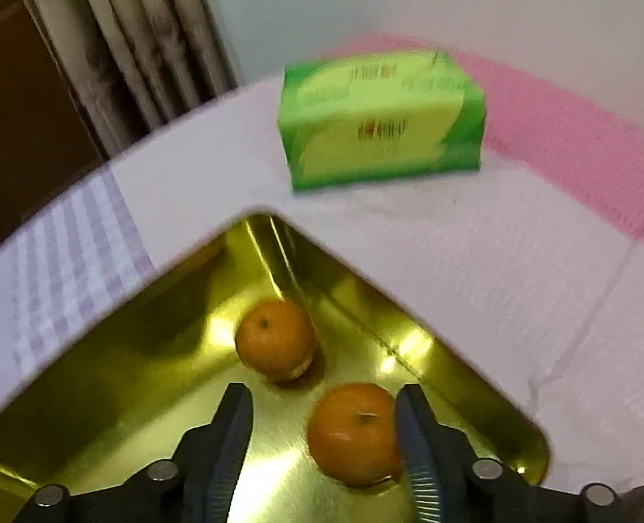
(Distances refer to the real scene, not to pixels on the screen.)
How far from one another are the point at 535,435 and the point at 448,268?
11.9 cm

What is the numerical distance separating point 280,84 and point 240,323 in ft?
1.07

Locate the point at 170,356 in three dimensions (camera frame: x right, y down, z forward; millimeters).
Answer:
(-82, 51, 200)

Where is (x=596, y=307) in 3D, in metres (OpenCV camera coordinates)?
(0.146, 0.022, 0.175)

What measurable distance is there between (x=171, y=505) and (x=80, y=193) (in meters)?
0.39

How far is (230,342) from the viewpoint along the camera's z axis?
0.20 m

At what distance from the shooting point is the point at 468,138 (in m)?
0.24

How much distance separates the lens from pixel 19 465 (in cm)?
16.2

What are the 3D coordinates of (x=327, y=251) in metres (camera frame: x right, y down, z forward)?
(0.002, -0.004, 0.167)

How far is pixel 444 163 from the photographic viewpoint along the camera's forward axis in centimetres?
25.4

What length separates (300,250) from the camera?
191 mm

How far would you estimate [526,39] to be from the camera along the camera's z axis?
31.9 cm

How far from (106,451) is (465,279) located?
0.705ft

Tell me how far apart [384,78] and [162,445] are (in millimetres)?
250

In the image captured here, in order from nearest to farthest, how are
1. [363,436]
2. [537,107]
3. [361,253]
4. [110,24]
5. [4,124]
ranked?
1. [363,436]
2. [361,253]
3. [537,107]
4. [110,24]
5. [4,124]

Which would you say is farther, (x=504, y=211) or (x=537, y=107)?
(x=537, y=107)

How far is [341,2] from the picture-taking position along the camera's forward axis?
1.673ft

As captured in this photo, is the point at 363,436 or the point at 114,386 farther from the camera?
the point at 114,386

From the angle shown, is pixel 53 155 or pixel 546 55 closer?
pixel 546 55

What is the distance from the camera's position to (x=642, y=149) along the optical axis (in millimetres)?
249

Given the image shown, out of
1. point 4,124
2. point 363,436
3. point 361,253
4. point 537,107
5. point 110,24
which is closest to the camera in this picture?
point 363,436

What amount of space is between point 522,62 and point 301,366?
37.8cm

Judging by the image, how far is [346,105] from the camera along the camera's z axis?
9.09 inches
